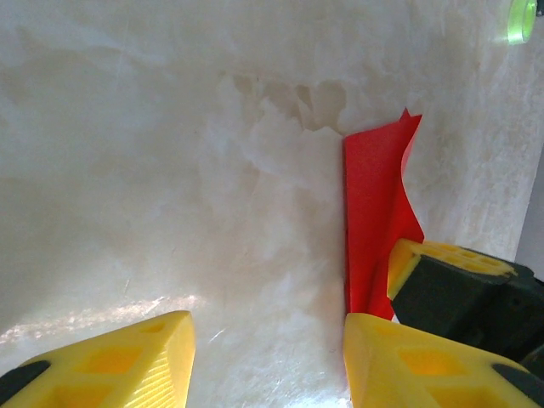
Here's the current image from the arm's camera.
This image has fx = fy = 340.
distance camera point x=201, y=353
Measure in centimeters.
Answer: 14.9 cm.
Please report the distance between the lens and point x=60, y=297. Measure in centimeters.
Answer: 10.6 cm.
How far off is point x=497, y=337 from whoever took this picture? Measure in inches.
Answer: 6.0 in.
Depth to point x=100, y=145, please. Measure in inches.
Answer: 4.1 in.
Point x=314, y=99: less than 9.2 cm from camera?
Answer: No.
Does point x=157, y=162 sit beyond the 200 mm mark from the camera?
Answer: No.
